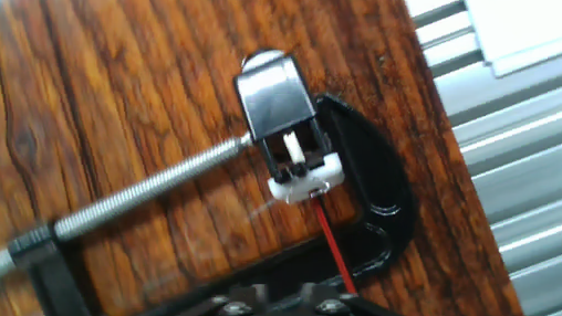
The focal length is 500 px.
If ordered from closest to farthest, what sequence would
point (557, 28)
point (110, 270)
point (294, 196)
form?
point (294, 196), point (557, 28), point (110, 270)

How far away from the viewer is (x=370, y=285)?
0.381 meters

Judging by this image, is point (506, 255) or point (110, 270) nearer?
point (506, 255)

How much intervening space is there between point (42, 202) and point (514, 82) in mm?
379

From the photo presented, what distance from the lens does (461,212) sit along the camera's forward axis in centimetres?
37.4

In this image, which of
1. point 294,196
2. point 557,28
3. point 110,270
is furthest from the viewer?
point 110,270

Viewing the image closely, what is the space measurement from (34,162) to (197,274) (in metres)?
0.159

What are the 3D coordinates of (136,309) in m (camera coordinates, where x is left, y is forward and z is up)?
(0.114, 0.400, -0.120)

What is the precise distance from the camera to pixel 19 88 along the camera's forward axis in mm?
408

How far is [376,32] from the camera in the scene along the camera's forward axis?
0.379 metres

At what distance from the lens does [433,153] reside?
14.80 inches

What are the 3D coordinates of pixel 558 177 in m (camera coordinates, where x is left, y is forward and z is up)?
(-0.206, 0.368, -0.014)

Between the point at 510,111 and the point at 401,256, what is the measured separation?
0.137 m

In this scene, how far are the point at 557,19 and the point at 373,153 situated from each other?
168 mm

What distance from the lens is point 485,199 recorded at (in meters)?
0.374

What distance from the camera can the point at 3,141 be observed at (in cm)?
41.0

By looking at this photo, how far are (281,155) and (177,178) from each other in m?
0.106

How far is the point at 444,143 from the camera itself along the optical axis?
14.76 inches

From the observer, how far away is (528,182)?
37.0 centimetres

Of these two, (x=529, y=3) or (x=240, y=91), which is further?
(x=529, y=3)

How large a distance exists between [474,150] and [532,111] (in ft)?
0.169

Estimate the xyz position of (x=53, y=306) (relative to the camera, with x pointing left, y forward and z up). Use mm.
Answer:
(173, 387, -113)
